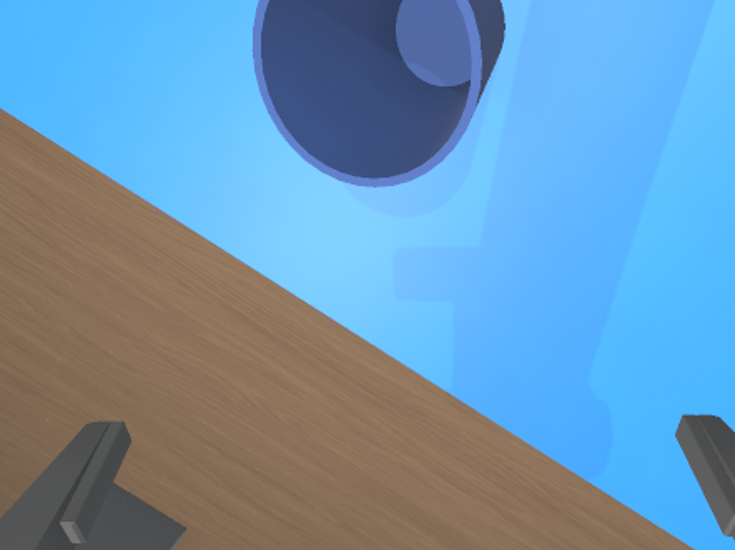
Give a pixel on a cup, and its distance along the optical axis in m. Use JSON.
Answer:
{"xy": [374, 50], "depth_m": 0.273}

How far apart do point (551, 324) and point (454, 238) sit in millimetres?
71

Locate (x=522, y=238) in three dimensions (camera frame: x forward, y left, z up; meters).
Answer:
(0.313, -0.081, 0.018)

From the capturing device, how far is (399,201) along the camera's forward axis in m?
0.329

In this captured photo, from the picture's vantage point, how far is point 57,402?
2.081 m

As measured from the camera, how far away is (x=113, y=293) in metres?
1.746

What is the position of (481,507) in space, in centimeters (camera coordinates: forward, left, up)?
(162.1, -31.8, -64.9)

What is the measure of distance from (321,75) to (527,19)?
99mm

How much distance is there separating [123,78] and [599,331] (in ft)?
0.967

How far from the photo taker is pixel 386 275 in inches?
13.84

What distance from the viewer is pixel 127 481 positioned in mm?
2157

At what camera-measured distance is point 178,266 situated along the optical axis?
161.8 cm

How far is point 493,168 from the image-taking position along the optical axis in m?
0.304

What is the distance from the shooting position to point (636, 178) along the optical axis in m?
0.282

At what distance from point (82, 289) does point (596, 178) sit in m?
1.758
